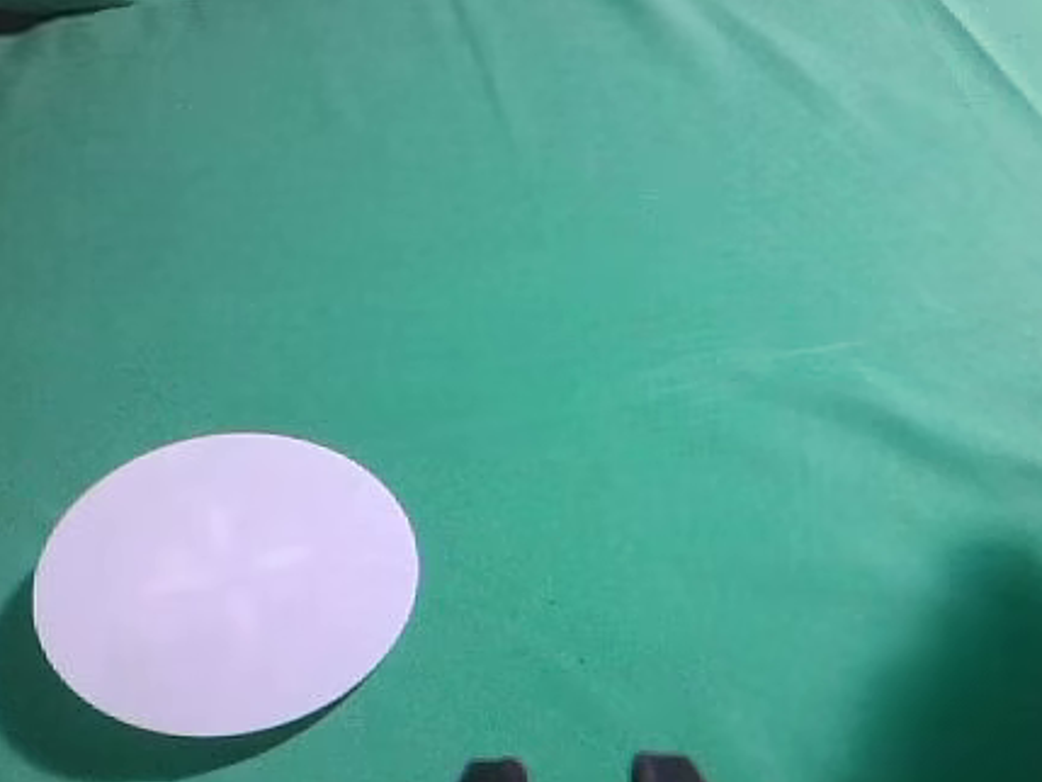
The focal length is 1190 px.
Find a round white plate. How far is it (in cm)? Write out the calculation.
Pixel: (224, 586)
Endpoints: (35, 585), (416, 585)
Size in pixels = 416 − 35 = 381 px
Physical size ≈ 11.8 cm
Distance = focal length × physical size / size in pixels = 1190 × 11.8 / 381 = 36.9 cm
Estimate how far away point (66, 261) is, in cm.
49.7
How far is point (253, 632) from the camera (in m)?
0.37
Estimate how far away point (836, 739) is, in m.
0.34
